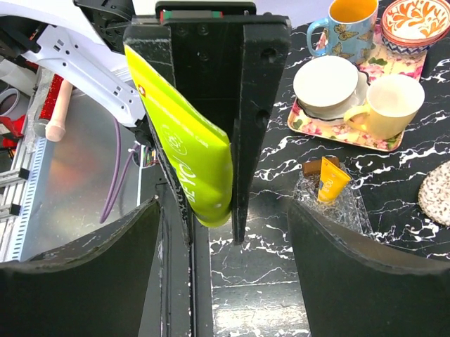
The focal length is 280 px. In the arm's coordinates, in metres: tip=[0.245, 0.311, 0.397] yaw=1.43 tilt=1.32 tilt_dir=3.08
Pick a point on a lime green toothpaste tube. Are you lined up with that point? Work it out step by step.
Lime green toothpaste tube: pixel (195, 145)
Where the gripper would land if lowered straight down: (224, 207)
Error right in the image ≈ 0.009 m, after correcting for the viewing angle (in raw pixels, the point is left of the landing spot)
Error up in the image ≈ 0.001 m
Image right, in the arm's axes = (cos(yaw), sin(yaw)) = (cos(1.43), sin(1.43)) = (0.140, 0.990)
Image up, in the arm's axes = (-sin(yaw), cos(yaw)) = (-0.990, 0.140)
Move = error right × image right + error up × image up = 0.009 × (0.140, 0.990) + 0.001 × (-0.990, 0.140) = (0.000, 0.009) m
Goal = tip + move = (0.245, 0.311) + (0.000, 0.009) = (0.245, 0.320) m
Distance to move = √(0.000² + 0.009²) = 0.009 m
Lined up (within 0.02 m)? 0.009 < 0.02, so yes
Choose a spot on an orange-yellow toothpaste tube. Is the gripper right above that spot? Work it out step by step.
Orange-yellow toothpaste tube: pixel (335, 179)
Where the gripper would land if lowered straight down: (224, 207)
Error right in the image ≈ 0.085 m
Error up in the image ≈ 0.105 m
Image right, in the arm's axes = (cos(yaw), sin(yaw)) = (cos(1.43), sin(1.43)) = (0.140, 0.990)
Image up, in the arm's axes = (-sin(yaw), cos(yaw)) = (-0.990, 0.140)
Move = error right × image right + error up × image up = 0.085 × (0.140, 0.990) + 0.105 × (-0.990, 0.140) = (-0.092, 0.099) m
Goal = tip + move = (0.245, 0.311) + (-0.092, 0.099) = (0.153, 0.410) m
Distance to move = √((-0.092)² + 0.099²) = 0.135 m
Lined up (within 0.02 m)? 0.135 ≥ 0.02, so no
